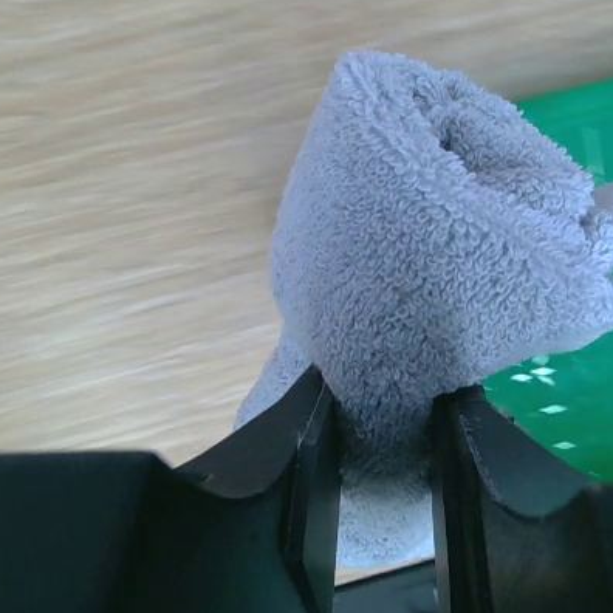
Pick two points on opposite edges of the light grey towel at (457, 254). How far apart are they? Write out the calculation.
True size ≈ 8.9 cm
Edge pixels: (343, 481), (525, 122)
Apparent size = sqrt((525 - 343)^2 + (481 - 122)^2) = 402 px
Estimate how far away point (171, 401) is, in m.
0.331
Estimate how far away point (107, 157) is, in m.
0.298
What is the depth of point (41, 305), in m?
0.310
